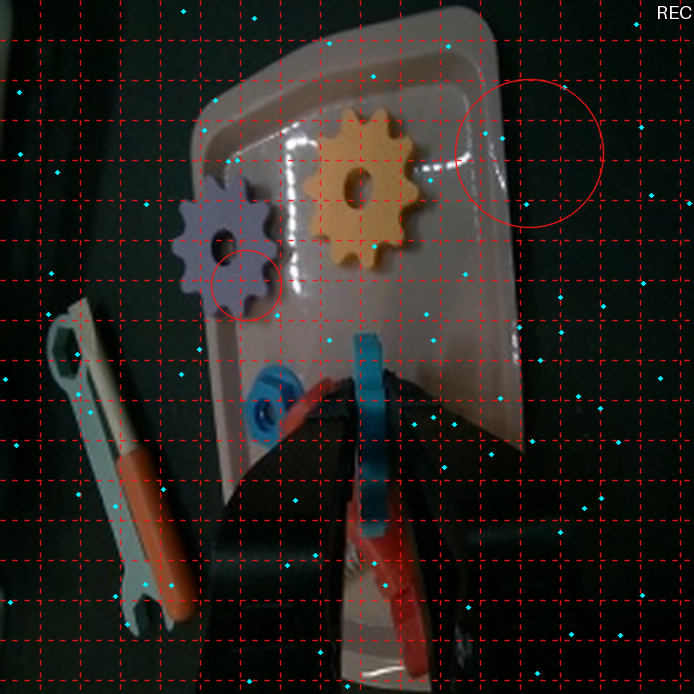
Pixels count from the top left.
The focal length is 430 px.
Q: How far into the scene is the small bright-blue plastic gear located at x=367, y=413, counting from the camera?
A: Approximately 12.2 cm.
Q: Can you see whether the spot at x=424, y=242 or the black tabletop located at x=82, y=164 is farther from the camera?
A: The black tabletop located at x=82, y=164.
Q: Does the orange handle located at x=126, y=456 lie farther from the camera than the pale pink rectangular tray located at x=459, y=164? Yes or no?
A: Yes.
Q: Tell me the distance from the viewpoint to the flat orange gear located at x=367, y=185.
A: Approximately 18.4 cm.
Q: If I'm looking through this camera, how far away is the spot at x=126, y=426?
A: Approximately 24.8 cm.
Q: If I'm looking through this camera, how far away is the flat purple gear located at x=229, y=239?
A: Approximately 21.4 cm.
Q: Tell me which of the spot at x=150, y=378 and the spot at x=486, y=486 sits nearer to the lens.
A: The spot at x=486, y=486.
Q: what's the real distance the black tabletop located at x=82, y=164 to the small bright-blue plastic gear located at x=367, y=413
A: Approximately 24.4 cm.
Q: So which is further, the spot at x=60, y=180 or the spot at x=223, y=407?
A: The spot at x=60, y=180.
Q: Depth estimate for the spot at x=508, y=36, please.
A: Approximately 16.0 cm.
